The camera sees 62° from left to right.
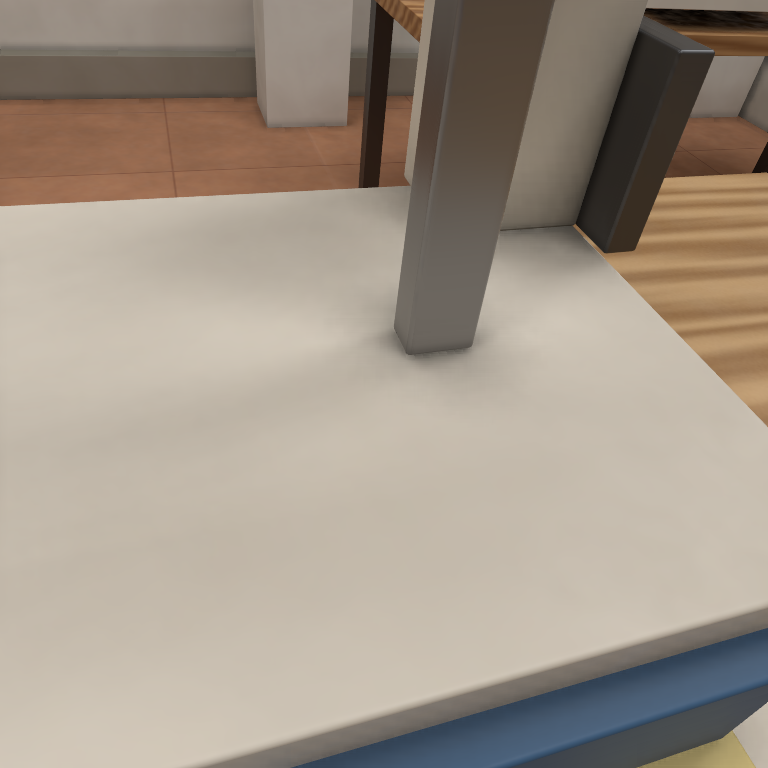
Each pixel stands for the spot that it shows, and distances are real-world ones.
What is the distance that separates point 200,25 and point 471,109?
318.7 cm

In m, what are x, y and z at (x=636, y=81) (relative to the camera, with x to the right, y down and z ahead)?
(0.118, -0.141, 0.298)

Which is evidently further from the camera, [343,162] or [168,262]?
[343,162]

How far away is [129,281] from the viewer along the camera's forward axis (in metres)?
0.28

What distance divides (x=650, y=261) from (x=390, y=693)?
64.3 cm

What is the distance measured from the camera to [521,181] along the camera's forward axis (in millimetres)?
328

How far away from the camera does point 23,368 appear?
0.24 meters

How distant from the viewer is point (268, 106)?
2748 millimetres

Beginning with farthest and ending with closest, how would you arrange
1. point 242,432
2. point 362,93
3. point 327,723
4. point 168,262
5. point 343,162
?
point 362,93 → point 343,162 → point 168,262 → point 242,432 → point 327,723

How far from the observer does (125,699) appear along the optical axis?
15.7 centimetres

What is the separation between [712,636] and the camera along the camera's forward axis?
19.8 cm

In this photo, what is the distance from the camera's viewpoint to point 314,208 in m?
0.35

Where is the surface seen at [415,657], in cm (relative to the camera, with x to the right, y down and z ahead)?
(0.8, 7.3, 17.1)

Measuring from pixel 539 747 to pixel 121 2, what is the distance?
328.9cm

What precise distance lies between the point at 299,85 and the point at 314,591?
9.488 feet

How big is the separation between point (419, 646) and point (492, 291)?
0.18 m

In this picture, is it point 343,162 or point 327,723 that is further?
point 343,162

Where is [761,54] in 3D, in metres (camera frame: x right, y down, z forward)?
(1.009, -0.880, 1.708)

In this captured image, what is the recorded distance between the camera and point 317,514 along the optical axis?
0.663ft

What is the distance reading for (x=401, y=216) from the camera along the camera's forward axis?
34.9cm

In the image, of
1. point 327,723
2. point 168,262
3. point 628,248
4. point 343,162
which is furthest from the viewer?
point 343,162

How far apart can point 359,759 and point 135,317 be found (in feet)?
0.61

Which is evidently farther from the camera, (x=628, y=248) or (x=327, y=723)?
(x=628, y=248)
